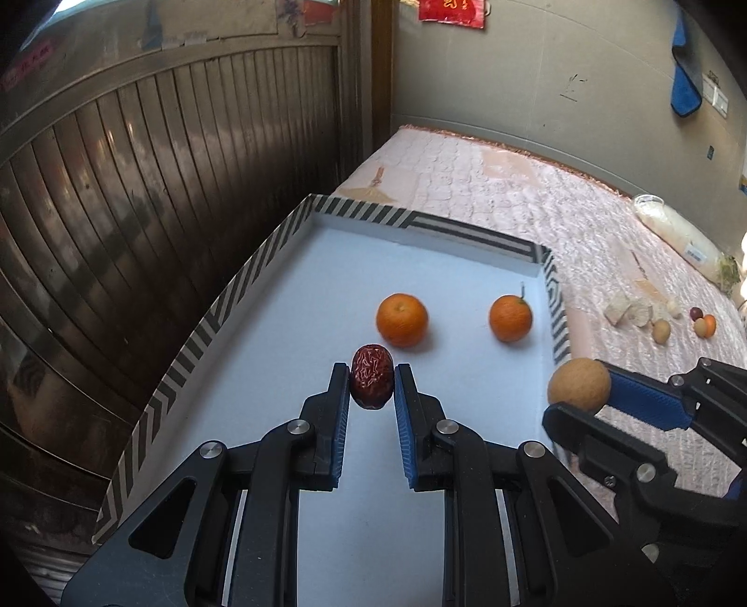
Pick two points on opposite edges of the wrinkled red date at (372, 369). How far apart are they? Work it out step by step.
Actual size ≈ 2.9 cm
Endpoints: (372, 344), (372, 409)
Size in pixels = 409 - 344 = 65 px
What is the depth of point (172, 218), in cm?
23.3
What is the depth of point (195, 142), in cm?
22.5
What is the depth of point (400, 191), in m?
0.33
